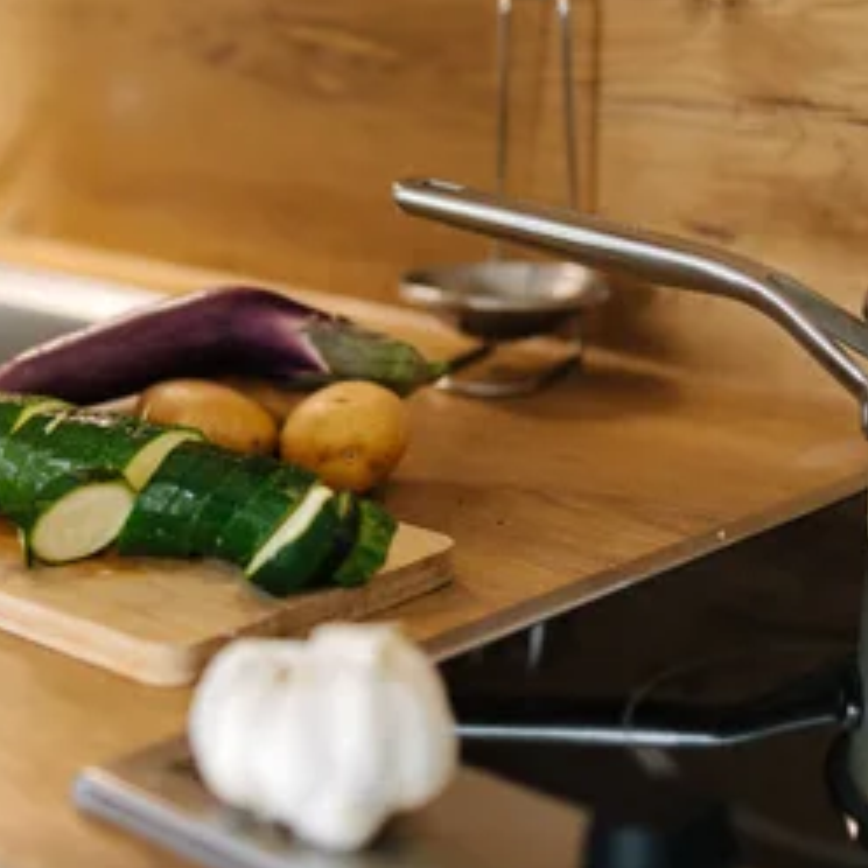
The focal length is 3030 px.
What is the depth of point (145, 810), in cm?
100.0
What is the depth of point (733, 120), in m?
1.522
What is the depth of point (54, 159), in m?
1.908
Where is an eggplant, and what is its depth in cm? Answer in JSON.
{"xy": [211, 348], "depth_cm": 148.1}
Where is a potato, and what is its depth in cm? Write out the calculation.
Pixel: (348, 435)
Edges: (285, 442), (411, 428)
Size in the image = sqrt((411 - 285)^2 + (442 - 428)^2) = 127 px
Physical size: about 5.5 cm
Depth = focal length * physical size / size in the image = 3030 * 5.5 / 127 = 131.2 cm
